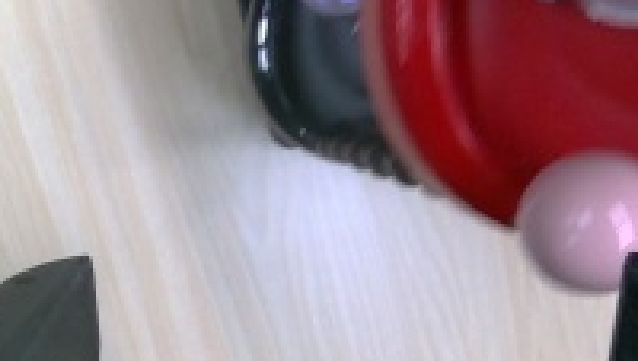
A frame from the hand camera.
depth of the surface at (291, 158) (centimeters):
48.1
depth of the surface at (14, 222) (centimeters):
44.8
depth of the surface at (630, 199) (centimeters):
15.0
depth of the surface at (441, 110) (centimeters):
16.7
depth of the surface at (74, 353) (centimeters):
8.8
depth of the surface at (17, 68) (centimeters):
43.8
